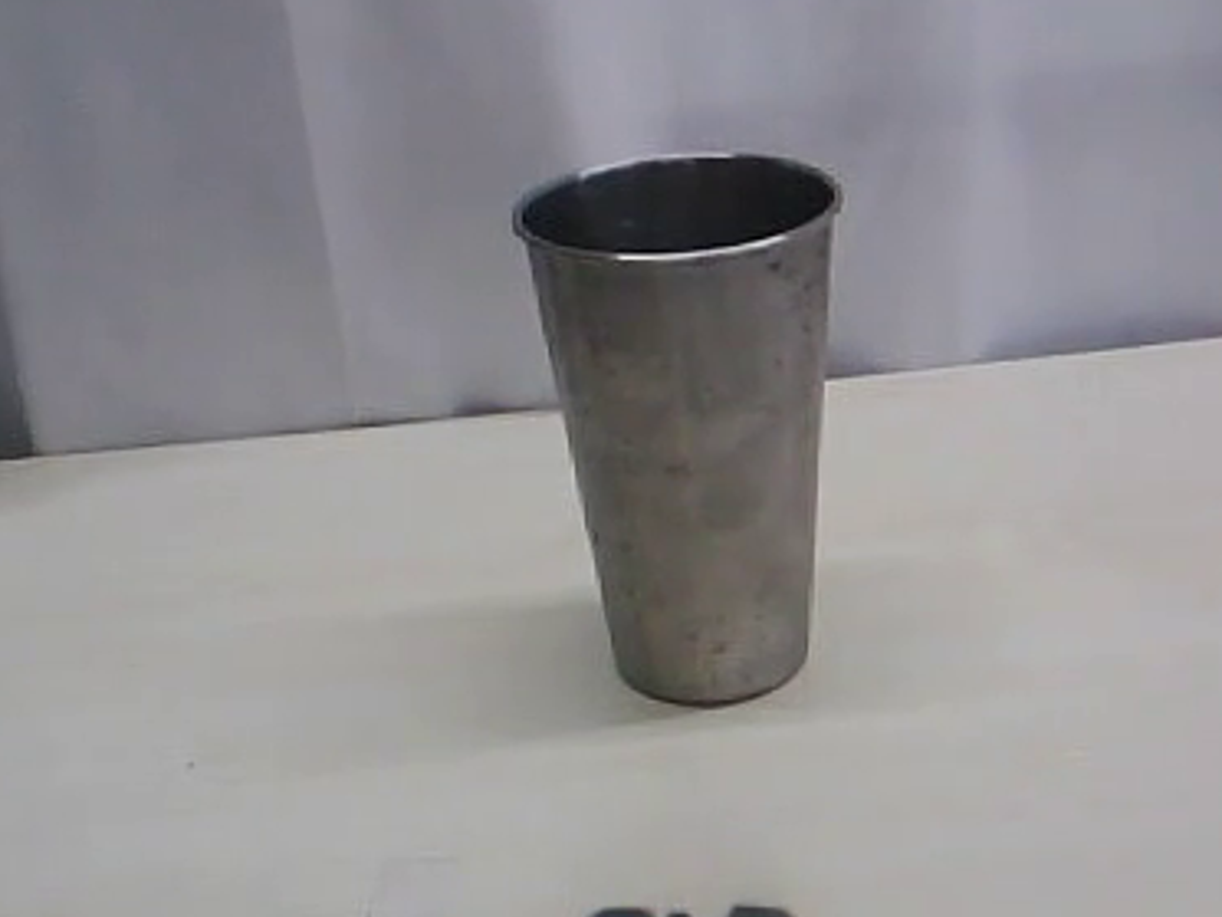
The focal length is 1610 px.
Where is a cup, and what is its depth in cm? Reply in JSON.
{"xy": [678, 267], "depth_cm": 40.0}
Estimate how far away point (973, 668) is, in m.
0.50
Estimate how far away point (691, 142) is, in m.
0.64
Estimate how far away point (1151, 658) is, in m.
0.50
